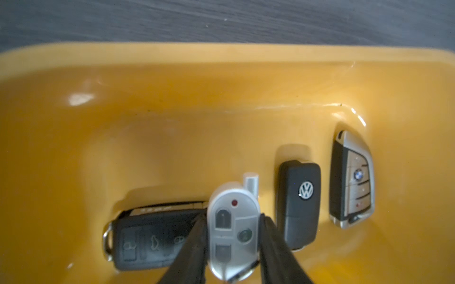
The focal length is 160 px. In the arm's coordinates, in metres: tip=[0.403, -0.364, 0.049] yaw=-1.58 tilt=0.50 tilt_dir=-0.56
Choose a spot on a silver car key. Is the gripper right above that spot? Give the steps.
Silver car key: at (233, 210)
Where the gripper would land: (231, 227)
Offset right in the image ≈ -0.002 m
Offset up in the image ≈ 0.016 m
Image right, in the arm's axes = (cos(yaw), sin(yaw)) = (cos(-1.58), sin(-1.58)) = (-0.009, -1.000)
Image up, in the arm's axes = (-sin(yaw), cos(yaw)) = (1.000, -0.009)
Move = offset right × image right + offset up × image up = -0.002 × (-0.009, -1.000) + 0.016 × (1.000, -0.009) = (0.016, 0.002) m
New position = tip + move = (0.403, -0.364) + (0.016, 0.002) = (0.419, -0.362) m
Length of the move = √(0.016² + 0.002²) = 0.016 m
Lined up (within 0.02 m)? 0.016 < 0.02, so yes
